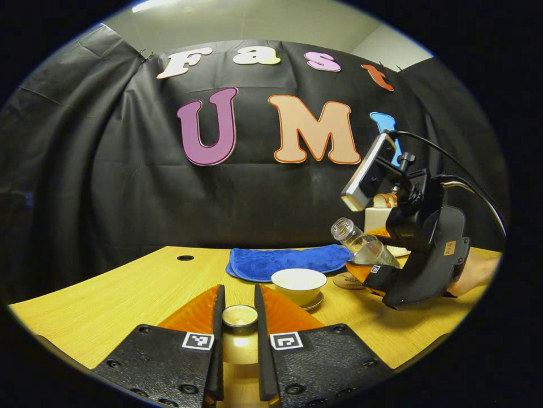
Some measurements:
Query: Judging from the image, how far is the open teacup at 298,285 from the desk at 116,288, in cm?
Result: 32.7
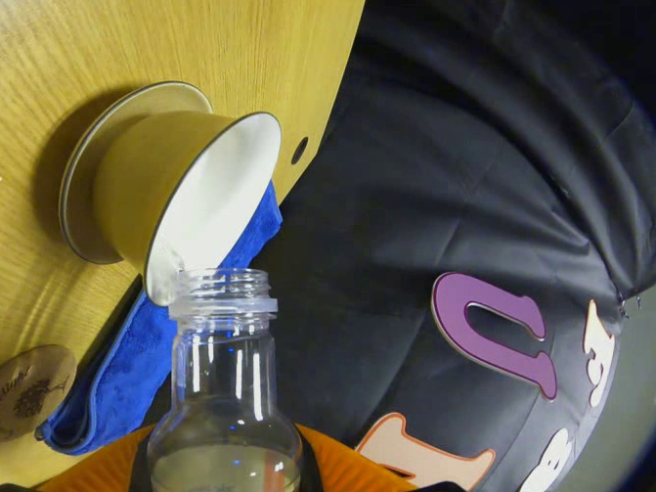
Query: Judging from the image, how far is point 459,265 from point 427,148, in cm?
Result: 26.4
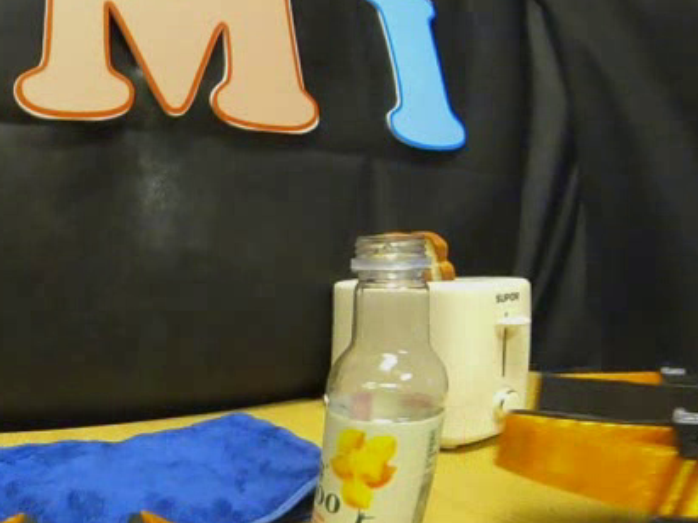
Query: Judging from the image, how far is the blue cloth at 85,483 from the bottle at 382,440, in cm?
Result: 18.7
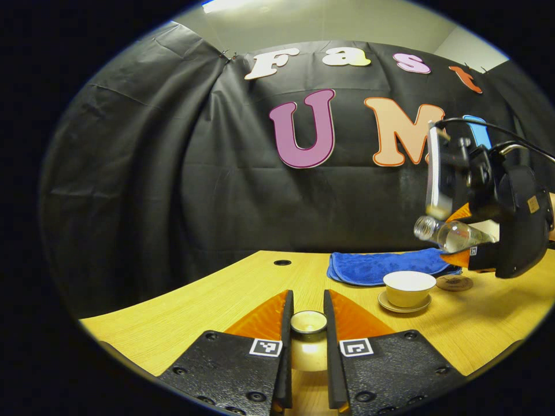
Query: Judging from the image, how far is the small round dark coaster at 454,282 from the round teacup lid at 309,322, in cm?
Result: 36.6
